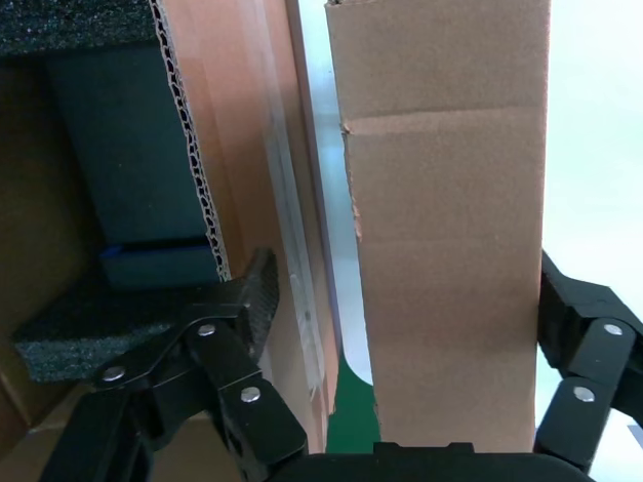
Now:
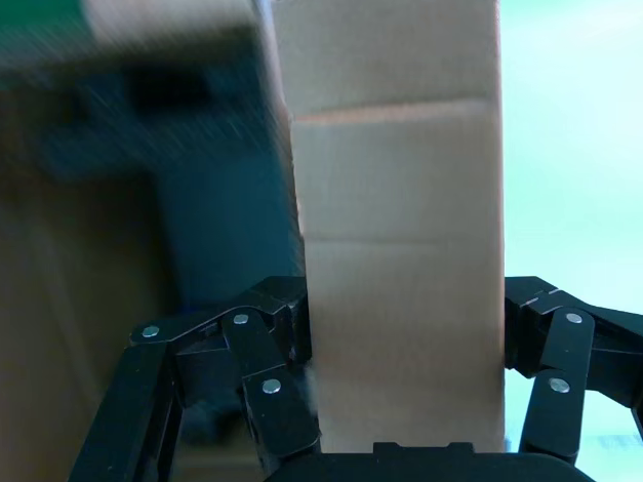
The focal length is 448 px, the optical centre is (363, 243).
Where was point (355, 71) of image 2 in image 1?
moved
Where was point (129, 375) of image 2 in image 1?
on the gripper
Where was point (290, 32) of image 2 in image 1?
moved
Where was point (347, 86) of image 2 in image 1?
moved
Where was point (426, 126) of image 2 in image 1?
moved
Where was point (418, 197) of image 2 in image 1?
moved
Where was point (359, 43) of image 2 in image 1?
moved
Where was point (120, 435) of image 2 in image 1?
on the gripper
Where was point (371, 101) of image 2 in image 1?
moved
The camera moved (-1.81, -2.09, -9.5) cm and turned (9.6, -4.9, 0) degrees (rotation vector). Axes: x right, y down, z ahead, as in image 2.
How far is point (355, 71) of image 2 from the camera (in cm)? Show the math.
Same point in image 1: it moved, so can't triangulate
Depth by eye ~ 11.2 cm
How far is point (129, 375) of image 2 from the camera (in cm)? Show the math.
Same point in image 1: it moves with the camera, so can't triangulate
Depth by eye ~ 9.8 cm
